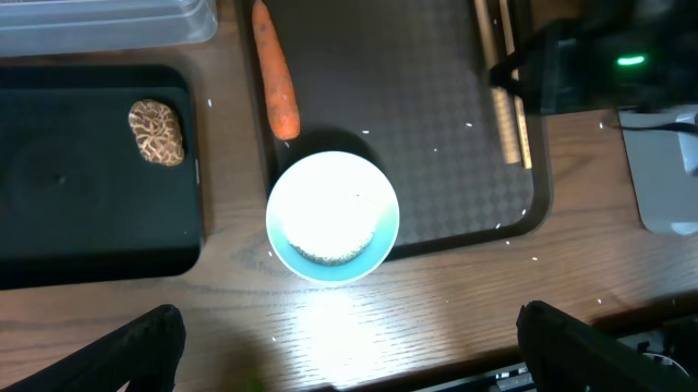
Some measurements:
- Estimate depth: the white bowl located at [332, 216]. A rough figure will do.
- Roughly 356 mm.
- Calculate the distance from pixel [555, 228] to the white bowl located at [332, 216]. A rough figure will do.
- About 258 mm.
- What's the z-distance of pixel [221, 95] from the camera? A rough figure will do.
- The camera is 349 mm from pixel [221, 95].
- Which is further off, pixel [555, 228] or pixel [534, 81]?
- Pixel [555, 228], it's more distant.
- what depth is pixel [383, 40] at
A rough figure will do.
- Its depth is about 365 mm.
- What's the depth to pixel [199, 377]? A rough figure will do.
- 358 mm from the camera.
